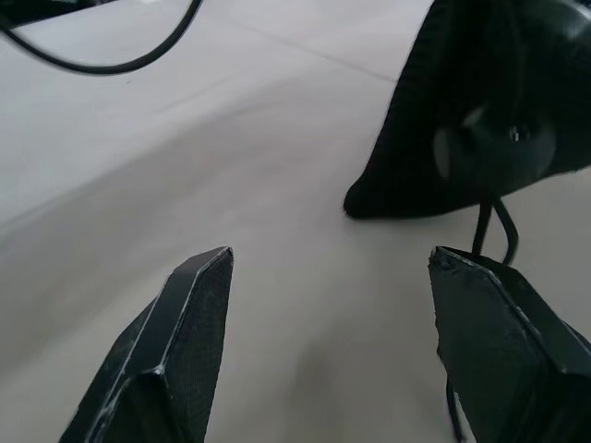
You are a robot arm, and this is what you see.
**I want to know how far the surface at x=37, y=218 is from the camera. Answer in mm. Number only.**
200

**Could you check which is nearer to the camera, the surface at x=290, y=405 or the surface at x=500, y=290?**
surface at x=500, y=290

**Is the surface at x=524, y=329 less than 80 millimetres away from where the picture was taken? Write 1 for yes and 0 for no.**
1

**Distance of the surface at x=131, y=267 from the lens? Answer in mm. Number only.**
168

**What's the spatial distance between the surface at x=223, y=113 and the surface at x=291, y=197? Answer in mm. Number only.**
109

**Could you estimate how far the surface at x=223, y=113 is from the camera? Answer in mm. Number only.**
264

